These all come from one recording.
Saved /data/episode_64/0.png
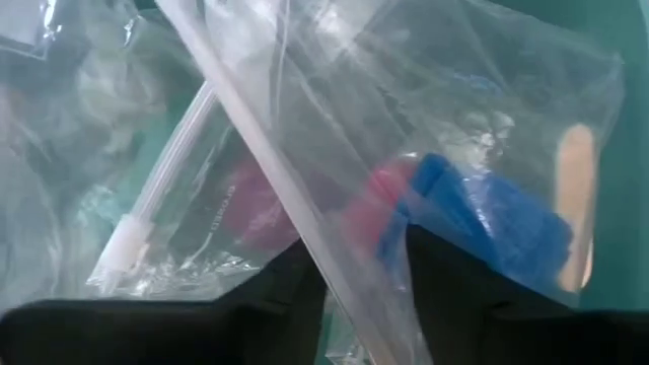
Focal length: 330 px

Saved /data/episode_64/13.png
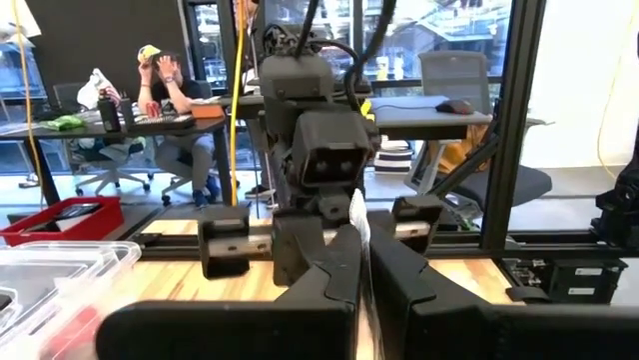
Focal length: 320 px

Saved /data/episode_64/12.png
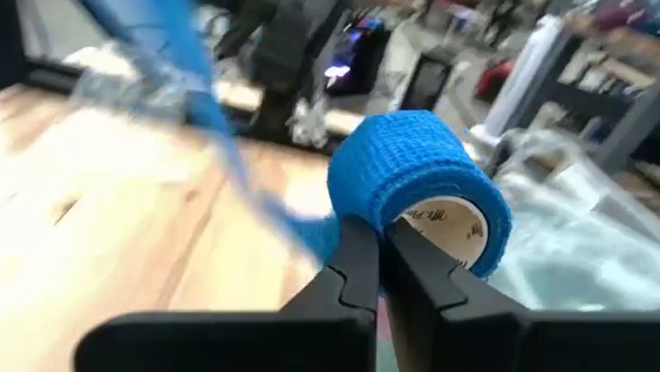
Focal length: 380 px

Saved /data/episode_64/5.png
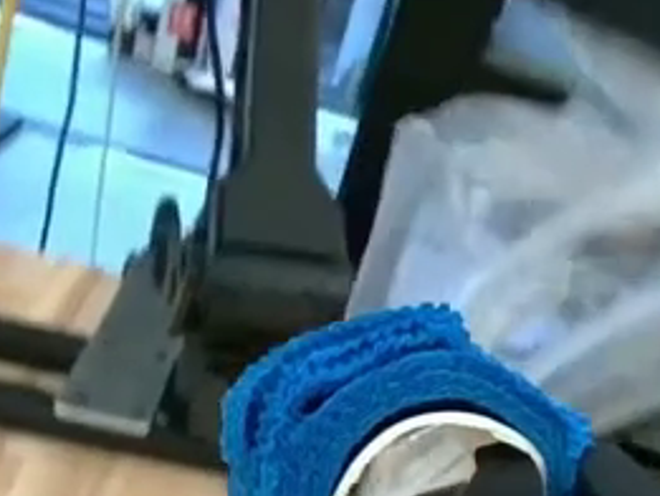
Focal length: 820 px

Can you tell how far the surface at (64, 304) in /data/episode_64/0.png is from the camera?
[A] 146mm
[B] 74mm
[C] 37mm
[C]
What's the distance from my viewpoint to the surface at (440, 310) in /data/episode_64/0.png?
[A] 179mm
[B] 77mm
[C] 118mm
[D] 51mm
[B]
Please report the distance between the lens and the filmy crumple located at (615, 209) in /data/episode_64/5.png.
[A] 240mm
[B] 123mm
[B]
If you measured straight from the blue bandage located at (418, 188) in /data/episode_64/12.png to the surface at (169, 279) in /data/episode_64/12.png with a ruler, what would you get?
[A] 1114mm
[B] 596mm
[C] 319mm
[C]
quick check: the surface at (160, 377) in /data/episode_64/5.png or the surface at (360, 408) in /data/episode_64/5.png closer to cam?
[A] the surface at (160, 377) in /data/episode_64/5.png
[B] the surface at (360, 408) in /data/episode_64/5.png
[B]
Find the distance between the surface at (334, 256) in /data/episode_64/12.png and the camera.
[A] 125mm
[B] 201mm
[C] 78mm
[C]
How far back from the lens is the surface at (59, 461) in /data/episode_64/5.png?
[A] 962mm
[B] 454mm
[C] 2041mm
[B]
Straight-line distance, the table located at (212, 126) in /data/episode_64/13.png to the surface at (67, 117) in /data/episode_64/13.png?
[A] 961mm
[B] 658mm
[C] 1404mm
[A]
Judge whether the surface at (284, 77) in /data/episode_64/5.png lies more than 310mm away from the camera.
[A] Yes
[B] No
[A]
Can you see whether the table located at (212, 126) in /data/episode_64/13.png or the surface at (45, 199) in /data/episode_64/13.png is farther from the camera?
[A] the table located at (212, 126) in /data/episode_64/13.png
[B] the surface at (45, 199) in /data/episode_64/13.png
[B]
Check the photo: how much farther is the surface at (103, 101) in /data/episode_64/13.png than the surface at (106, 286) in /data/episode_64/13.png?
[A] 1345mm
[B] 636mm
[A]
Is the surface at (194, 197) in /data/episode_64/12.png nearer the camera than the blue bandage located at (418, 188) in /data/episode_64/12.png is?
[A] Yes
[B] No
[B]
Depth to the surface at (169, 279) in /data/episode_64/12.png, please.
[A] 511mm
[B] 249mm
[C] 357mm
[C]
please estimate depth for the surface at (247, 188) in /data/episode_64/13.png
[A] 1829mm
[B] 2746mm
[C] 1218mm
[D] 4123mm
[B]
